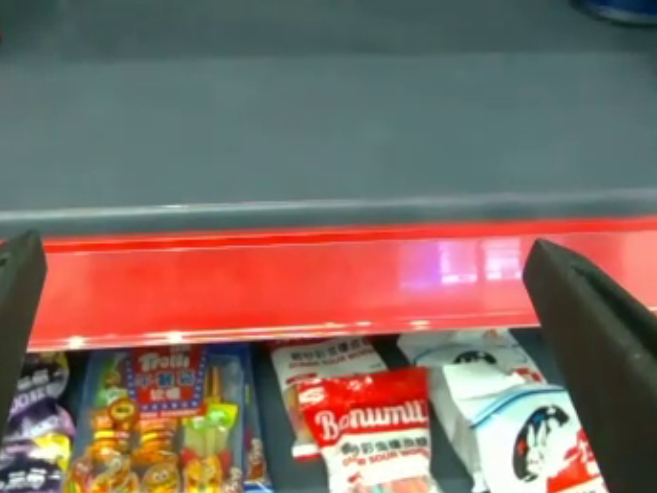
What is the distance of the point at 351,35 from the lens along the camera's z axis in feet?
1.049

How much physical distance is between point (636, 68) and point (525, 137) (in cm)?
9.7

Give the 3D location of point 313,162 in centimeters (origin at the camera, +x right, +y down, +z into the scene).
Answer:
(-0.6, -3.0, 23.0)

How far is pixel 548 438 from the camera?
0.530 meters

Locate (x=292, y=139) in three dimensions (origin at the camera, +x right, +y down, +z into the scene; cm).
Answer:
(-1.4, -4.0, 24.1)

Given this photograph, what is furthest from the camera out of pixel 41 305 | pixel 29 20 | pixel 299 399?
pixel 299 399

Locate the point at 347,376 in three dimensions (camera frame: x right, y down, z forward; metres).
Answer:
(0.017, 0.120, 0.575)

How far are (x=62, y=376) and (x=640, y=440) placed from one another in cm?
55.0

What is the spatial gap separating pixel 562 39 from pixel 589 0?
4.2cm

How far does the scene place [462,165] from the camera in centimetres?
23.7

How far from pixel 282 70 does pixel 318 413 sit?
344 millimetres

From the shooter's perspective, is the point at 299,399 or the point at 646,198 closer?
the point at 646,198

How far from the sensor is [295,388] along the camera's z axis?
1.865ft

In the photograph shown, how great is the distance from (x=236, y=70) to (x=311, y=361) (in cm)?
36.3

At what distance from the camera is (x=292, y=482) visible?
0.519m

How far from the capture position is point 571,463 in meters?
0.524

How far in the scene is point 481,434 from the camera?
524 millimetres

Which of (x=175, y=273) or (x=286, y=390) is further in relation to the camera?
(x=286, y=390)

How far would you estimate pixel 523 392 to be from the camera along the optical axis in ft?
1.790

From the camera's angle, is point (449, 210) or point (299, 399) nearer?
point (449, 210)

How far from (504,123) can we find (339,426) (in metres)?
0.345

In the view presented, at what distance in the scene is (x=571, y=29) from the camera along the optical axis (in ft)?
1.132

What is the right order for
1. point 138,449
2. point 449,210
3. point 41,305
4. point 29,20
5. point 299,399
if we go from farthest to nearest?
point 299,399 > point 138,449 > point 29,20 > point 449,210 > point 41,305
